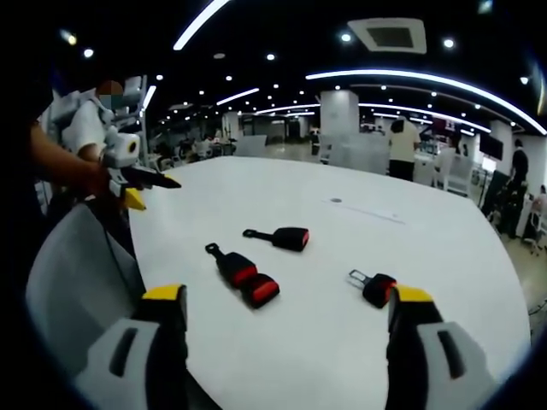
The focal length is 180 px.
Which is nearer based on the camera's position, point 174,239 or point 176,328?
point 176,328

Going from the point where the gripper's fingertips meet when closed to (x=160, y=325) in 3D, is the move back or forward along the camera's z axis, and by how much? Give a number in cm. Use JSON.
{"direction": "back", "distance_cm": 6.7}

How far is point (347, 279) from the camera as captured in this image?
285 mm

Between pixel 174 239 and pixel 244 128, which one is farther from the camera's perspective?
pixel 244 128

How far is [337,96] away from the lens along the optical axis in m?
4.655

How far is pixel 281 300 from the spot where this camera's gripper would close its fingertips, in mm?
152

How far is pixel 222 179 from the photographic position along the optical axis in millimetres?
931

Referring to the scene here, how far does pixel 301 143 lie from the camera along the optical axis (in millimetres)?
5764

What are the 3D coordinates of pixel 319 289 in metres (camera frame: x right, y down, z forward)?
(0.063, 0.132, 0.271)

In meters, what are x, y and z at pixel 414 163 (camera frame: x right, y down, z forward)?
(1.847, -0.629, 1.939)

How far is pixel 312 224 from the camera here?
469 millimetres

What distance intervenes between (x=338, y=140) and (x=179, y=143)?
5.848 metres

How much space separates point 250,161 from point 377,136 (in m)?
1.014

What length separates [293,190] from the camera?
722 mm

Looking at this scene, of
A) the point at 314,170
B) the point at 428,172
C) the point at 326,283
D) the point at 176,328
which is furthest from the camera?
the point at 428,172

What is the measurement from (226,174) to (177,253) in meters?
0.755

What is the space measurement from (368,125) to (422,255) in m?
6.507

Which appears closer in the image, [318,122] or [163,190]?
[163,190]

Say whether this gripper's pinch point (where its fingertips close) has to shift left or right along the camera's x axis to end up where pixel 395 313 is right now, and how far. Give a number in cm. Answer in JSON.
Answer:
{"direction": "right", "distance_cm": 6.0}

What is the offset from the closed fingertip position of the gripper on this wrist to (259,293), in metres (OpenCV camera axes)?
(-0.034, 0.059, 0.111)

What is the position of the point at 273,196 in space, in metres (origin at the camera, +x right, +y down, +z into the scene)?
(-0.025, -0.048, 0.671)

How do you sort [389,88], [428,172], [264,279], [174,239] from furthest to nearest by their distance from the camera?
[389,88] > [428,172] > [174,239] > [264,279]

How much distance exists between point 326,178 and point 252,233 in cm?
59.0

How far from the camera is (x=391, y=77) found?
3.067 meters

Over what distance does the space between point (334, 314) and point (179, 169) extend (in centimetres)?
162.2

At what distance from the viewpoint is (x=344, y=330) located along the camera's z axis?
0.195 meters

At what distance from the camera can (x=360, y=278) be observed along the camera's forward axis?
0.281 m
